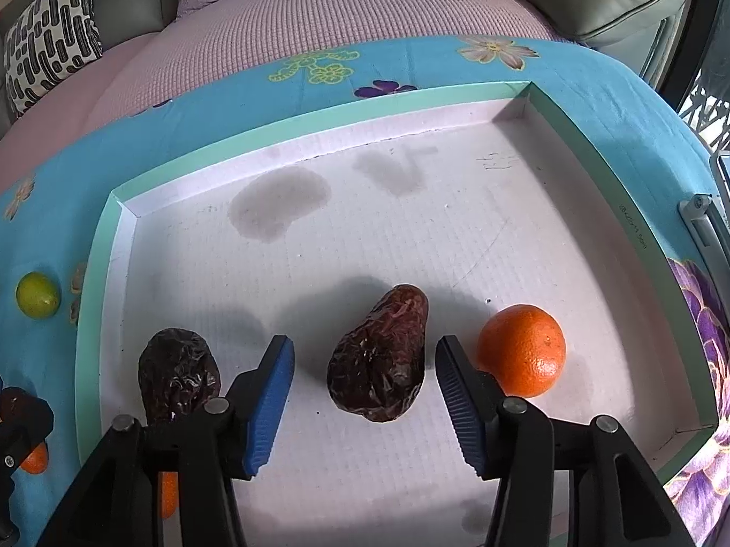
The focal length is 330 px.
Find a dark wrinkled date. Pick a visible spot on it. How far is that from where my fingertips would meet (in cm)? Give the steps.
Where the fingertips would meet: at (365, 349), depth ≈ 12.9 cm
Dark wrinkled date: at (377, 363), depth ≈ 10.4 cm
Forward = object depth − fingertip depth = 10.4 − 12.9 = -2.5 cm
Right of the fingertips ≈ 0.4 cm
Down from the fingertips ≈ -0.2 cm
Distance = √(forward² + right² + down²) = √((-2.5)² + 0.4² + (-0.2)²) = 2.5 cm
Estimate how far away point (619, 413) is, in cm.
10.5
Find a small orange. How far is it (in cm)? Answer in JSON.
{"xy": [523, 344], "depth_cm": 10.1}
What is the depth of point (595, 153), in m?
0.141
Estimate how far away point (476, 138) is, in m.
0.189
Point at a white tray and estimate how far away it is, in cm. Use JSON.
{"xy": [469, 203], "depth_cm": 16.7}
